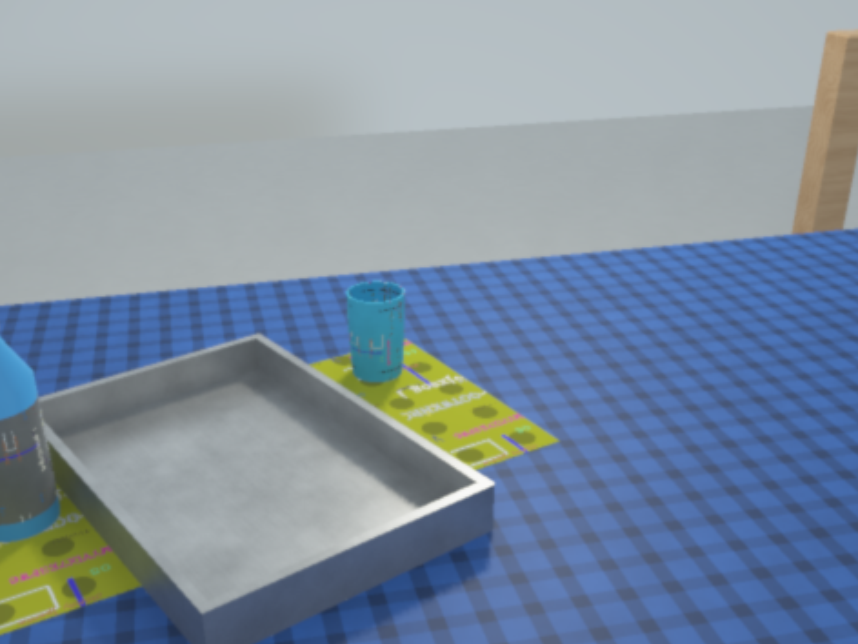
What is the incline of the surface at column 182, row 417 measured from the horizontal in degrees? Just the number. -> 0
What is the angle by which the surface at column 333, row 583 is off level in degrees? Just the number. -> 90
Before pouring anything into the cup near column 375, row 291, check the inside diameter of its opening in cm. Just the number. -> 5.1
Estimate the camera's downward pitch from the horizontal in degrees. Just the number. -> 23
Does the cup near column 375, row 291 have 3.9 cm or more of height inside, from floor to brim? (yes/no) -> yes
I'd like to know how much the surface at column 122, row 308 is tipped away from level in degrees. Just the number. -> 0
